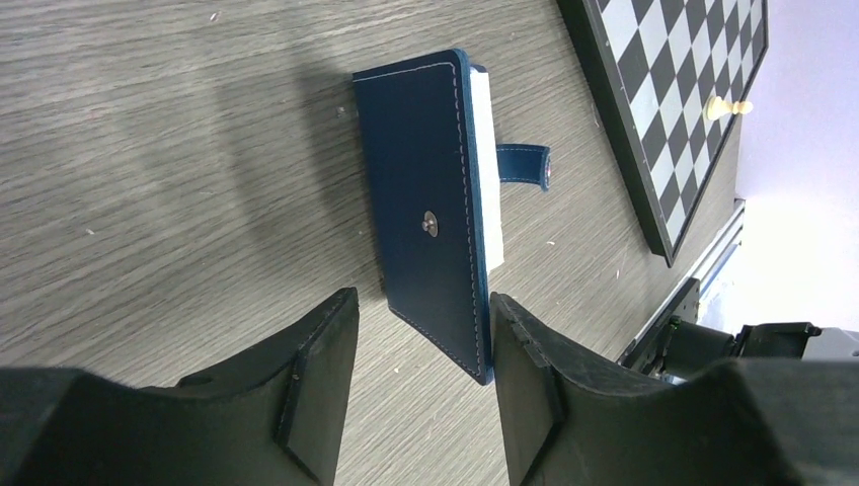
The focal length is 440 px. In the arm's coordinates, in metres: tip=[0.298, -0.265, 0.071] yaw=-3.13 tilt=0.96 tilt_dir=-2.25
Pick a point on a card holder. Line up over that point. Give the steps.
Card holder: pixel (440, 167)
Spot straight below the gripper: (334, 268)
Offset right in the picture ≈ 0.004 m
Offset up in the picture ≈ 0.044 m
Picture right, in the arm's axes = (cos(yaw), sin(yaw)) = (cos(-3.13), sin(-3.13)) = (-1.000, -0.012)
Picture up, in the arm's axes = (-sin(yaw), cos(yaw)) = (0.012, -1.000)
Move = offset right × picture right + offset up × picture up = 0.004 × (-1.000, -0.012) + 0.044 × (0.012, -1.000) = (-0.003, -0.044) m
Target = tip + move = (0.298, -0.265) + (-0.003, -0.044) = (0.295, -0.309) m
Length of the move = √((-0.003)² + (-0.044)²) = 0.044 m
Lined up before the move (within 0.02 m)? 0.044 ≥ 0.02, so no
